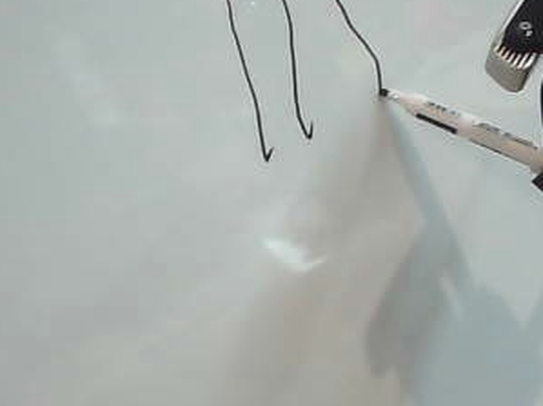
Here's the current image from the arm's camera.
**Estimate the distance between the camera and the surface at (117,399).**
Roughly 48.3 centimeters

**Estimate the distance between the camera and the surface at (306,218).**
Roughly 52.3 centimeters

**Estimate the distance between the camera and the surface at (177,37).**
Roughly 47.6 centimeters

